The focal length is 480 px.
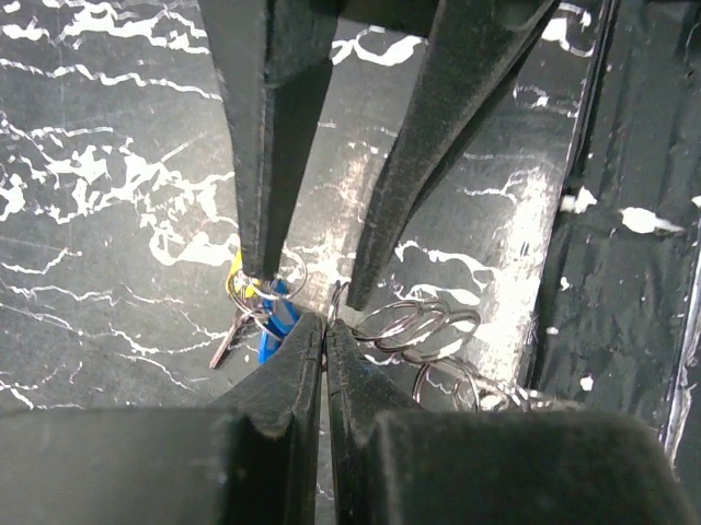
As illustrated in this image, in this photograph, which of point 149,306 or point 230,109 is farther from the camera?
point 149,306

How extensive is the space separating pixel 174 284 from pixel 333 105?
0.458ft

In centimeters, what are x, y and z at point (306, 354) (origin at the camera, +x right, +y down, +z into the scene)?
(-1.0, 2.0, 10.4)

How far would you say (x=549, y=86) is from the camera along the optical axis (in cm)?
27.0

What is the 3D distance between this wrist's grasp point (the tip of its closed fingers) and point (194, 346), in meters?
0.137

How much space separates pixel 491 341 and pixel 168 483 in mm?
234

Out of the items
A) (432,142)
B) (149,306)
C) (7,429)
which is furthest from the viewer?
(149,306)

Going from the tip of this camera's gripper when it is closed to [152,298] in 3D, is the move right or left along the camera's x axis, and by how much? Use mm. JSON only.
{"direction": "left", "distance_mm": 105}

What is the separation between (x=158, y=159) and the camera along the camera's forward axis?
283 mm

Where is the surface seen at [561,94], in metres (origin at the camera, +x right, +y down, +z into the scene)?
(0.118, -0.094, 0.269)

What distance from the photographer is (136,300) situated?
0.876 feet

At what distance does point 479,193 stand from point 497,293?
5.6 cm

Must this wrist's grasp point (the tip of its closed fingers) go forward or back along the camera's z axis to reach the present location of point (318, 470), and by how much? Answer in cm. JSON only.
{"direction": "back", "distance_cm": 5.2}

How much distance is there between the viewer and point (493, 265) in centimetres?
25.3

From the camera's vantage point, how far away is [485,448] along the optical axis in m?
0.032

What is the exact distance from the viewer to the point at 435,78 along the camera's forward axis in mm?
84

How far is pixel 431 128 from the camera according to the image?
0.090 metres

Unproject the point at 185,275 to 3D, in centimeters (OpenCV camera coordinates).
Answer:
(-9.5, 0.7, 26.7)

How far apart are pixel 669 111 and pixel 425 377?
0.198 m

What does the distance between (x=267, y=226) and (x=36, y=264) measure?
9.26 inches

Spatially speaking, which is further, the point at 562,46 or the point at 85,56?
the point at 85,56

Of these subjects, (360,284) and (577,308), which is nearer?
(360,284)

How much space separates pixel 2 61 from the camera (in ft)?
1.011

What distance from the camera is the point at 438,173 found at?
0.365ft

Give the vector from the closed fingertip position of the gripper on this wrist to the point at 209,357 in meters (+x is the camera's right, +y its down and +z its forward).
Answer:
(-0.069, 0.033, 0.108)

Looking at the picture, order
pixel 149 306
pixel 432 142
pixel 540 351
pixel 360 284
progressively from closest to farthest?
pixel 432 142, pixel 360 284, pixel 540 351, pixel 149 306

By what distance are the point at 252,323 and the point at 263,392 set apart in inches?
7.11
